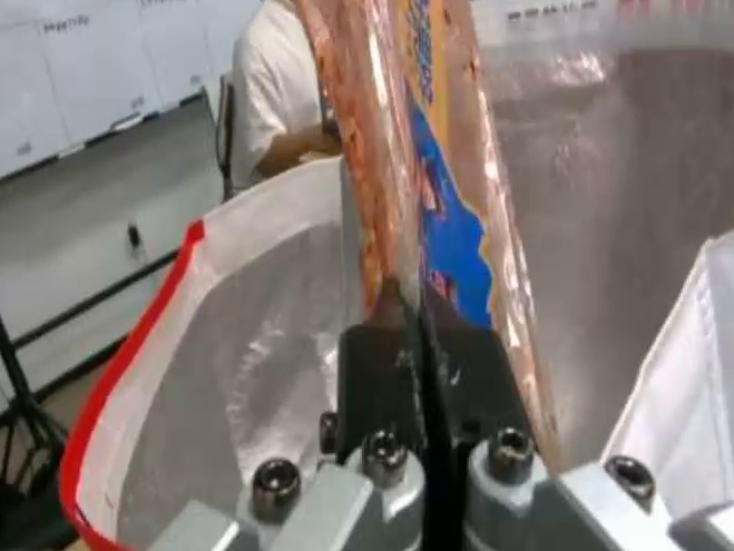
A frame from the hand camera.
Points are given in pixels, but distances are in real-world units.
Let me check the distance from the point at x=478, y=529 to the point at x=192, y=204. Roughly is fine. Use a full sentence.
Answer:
The Euclidean distance from the point at x=478, y=529 to the point at x=192, y=204 measures 318cm.
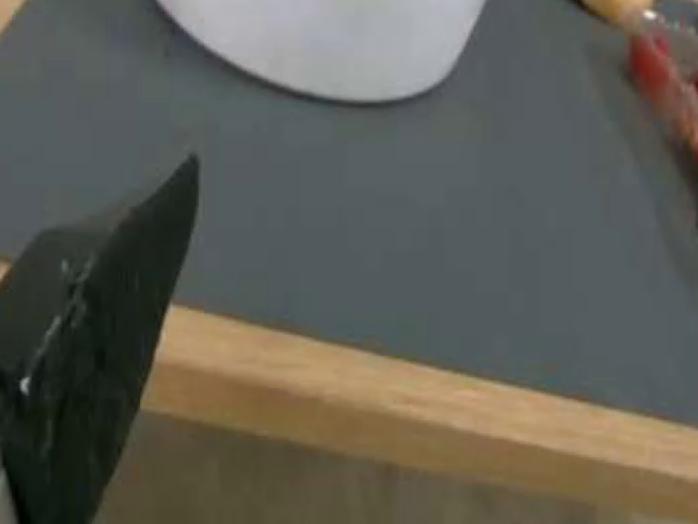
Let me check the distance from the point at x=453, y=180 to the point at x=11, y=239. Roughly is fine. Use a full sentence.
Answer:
The Euclidean distance from the point at x=453, y=180 to the point at x=11, y=239 measures 18cm.
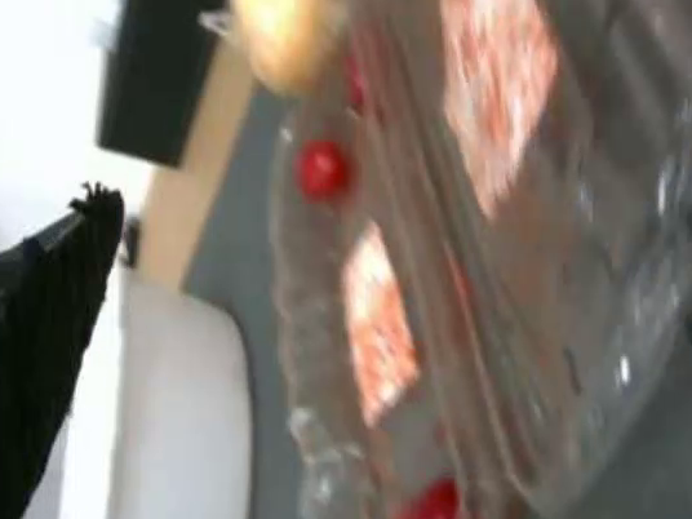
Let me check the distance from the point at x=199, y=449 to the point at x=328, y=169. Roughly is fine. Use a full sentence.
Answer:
The Euclidean distance from the point at x=199, y=449 to the point at x=328, y=169 measures 15cm.
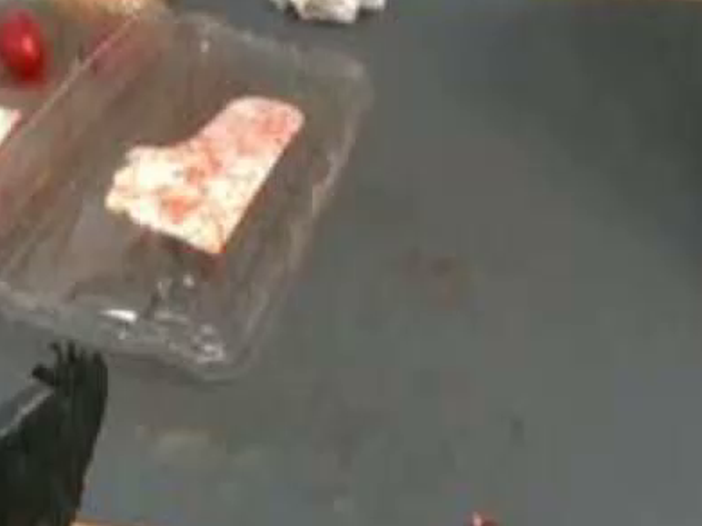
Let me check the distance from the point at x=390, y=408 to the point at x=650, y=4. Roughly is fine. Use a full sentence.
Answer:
The Euclidean distance from the point at x=390, y=408 to the point at x=650, y=4 measures 34cm.
